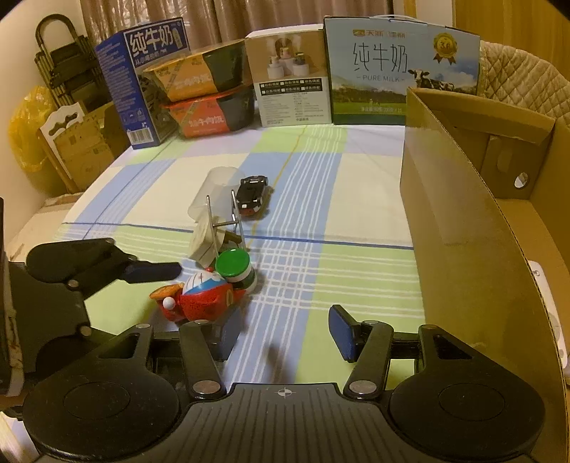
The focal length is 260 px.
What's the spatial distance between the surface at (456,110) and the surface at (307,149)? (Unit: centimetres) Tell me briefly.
Best guess: 23.4 cm.
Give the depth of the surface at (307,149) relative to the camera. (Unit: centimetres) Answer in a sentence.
It's 39.1 cm away.
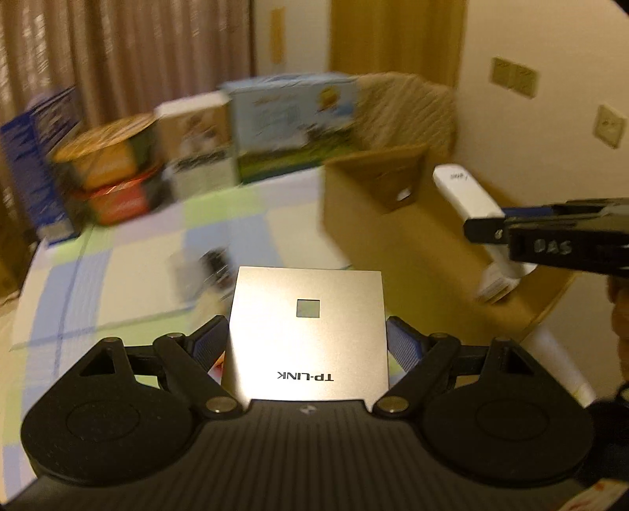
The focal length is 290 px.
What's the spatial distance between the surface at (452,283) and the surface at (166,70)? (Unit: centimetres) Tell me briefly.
Best guess: 146.2 cm.
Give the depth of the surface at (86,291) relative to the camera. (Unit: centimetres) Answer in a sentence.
It's 37.3 cm away.
